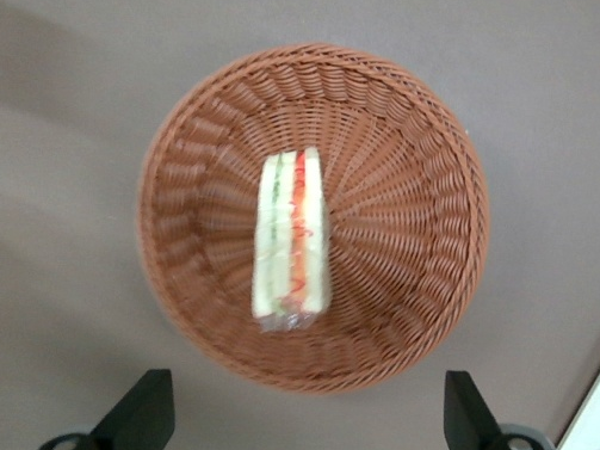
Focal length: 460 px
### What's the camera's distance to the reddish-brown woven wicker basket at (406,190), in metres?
0.416

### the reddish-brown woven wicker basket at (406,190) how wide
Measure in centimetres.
28.9

